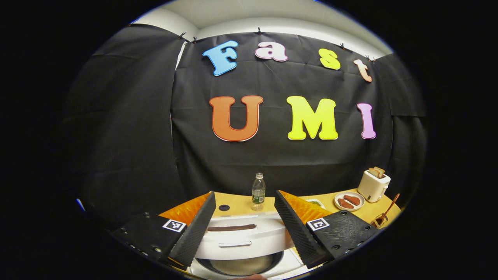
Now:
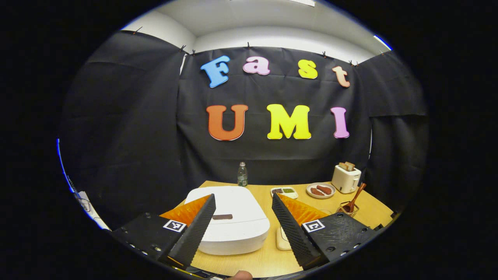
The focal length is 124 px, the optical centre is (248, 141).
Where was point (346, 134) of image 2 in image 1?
[373, 135]
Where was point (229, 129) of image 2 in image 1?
[239, 127]
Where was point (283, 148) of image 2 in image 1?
[305, 151]
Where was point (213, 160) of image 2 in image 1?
[218, 166]
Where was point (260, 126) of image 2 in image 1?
[279, 124]
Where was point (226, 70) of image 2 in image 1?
[234, 56]
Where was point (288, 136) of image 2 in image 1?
[312, 136]
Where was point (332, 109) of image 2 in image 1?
[358, 106]
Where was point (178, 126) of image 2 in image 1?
[174, 124]
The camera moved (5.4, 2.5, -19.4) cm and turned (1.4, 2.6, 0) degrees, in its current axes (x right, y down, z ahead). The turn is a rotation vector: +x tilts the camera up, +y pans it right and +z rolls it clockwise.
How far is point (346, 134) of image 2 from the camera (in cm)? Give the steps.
In image 1: (373, 135)
Lens distortion: too large to triangulate
Depth ≈ 75.2 cm
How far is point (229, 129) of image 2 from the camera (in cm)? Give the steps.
In image 1: (239, 127)
Lens distortion: small
Without the rotation = (239, 127) rotated by (-1.4, -2.6, 0) degrees = (233, 130)
Disparity in x = 233 - 229 = 4 px, too small to triangulate
Depth ≈ 86.3 cm
